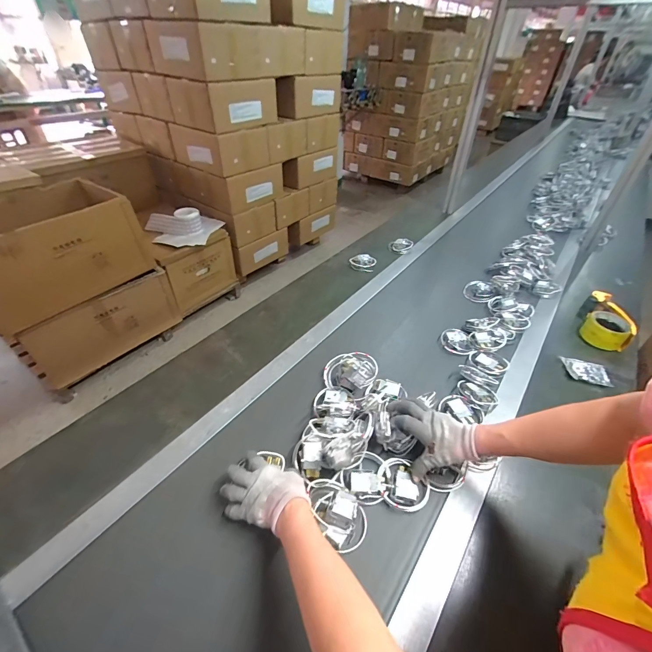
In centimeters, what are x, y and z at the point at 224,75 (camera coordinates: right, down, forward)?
(-48.9, -120.3, 157.8)

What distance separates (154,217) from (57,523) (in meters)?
1.687

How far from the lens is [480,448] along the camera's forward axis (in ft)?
1.622

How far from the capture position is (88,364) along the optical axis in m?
1.521

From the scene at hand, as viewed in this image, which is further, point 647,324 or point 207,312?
point 207,312

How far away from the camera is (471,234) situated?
152.0cm

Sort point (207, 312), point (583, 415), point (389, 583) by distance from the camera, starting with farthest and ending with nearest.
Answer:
point (207, 312)
point (389, 583)
point (583, 415)

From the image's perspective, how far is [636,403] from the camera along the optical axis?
38.1cm

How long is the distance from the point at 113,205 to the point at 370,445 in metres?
1.396

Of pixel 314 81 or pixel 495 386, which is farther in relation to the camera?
pixel 314 81

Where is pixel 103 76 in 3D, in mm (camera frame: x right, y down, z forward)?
(-1363, -1527, 2013)

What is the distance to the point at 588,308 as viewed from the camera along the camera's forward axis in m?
0.879

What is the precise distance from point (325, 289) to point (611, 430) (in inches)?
28.13

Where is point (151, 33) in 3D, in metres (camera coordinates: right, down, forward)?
(-0.842, -1.411, 1.585)

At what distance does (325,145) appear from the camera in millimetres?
2462

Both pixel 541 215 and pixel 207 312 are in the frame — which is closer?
pixel 541 215

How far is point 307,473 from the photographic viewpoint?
0.538 metres

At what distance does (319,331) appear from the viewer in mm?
835

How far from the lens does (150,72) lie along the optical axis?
174.9cm

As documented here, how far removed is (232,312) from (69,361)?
906 mm

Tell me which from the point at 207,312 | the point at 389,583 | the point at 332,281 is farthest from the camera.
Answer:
the point at 207,312

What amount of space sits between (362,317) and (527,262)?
60.6 centimetres

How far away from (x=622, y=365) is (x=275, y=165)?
1.944m
